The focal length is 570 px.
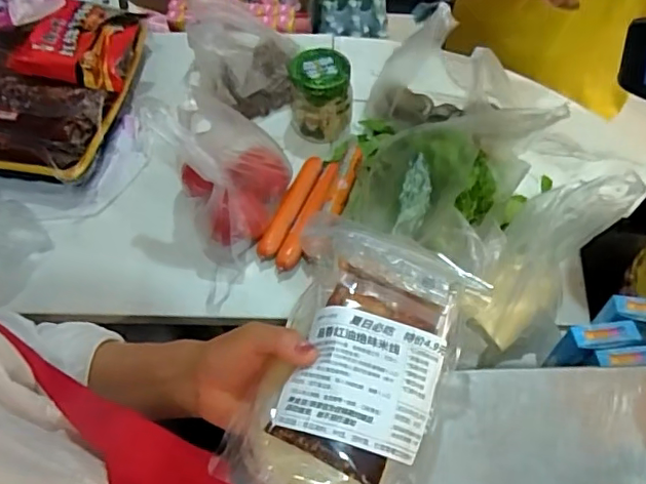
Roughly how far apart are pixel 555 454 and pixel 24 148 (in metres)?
0.73

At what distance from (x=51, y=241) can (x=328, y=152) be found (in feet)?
1.32

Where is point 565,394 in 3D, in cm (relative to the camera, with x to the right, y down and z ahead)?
(19.2, 12.1, 45.4)

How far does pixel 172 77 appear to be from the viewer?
0.95 m

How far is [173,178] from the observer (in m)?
0.82

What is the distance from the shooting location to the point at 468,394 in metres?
0.45

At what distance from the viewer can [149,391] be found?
411 mm

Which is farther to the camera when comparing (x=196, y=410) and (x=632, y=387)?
(x=632, y=387)

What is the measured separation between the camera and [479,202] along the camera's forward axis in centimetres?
69.1

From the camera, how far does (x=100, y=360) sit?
1.440ft

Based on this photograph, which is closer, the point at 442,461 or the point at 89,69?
the point at 442,461

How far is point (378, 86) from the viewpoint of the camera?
87.3cm

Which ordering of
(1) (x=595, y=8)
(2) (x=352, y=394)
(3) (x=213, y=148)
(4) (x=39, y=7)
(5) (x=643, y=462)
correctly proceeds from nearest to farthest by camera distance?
(2) (x=352, y=394), (5) (x=643, y=462), (3) (x=213, y=148), (4) (x=39, y=7), (1) (x=595, y=8)

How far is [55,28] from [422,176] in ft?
1.75

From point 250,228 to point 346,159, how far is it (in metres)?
0.17

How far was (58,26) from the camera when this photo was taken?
771 millimetres

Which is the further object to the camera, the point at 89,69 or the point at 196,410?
the point at 89,69

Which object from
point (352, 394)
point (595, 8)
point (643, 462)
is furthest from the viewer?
point (595, 8)

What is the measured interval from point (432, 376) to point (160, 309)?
1.497ft

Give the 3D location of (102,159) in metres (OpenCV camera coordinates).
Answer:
(-0.312, -0.117, 0.812)

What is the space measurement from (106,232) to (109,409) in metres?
0.45

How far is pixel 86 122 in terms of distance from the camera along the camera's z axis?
0.78 m

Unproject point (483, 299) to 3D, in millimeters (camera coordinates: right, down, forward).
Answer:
(111, 40, 397)
